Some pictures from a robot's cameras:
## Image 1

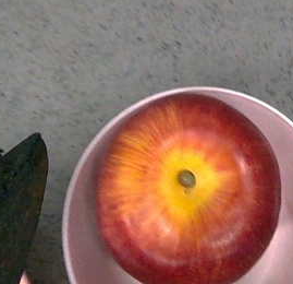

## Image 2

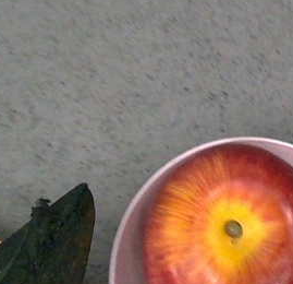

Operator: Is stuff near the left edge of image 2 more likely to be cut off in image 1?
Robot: yes
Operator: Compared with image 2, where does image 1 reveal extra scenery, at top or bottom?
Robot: bottom
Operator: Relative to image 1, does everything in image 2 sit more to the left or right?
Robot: right
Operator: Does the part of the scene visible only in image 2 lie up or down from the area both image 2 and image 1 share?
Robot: up
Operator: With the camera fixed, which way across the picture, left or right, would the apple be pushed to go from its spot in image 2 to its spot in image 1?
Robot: left
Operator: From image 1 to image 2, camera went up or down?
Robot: up
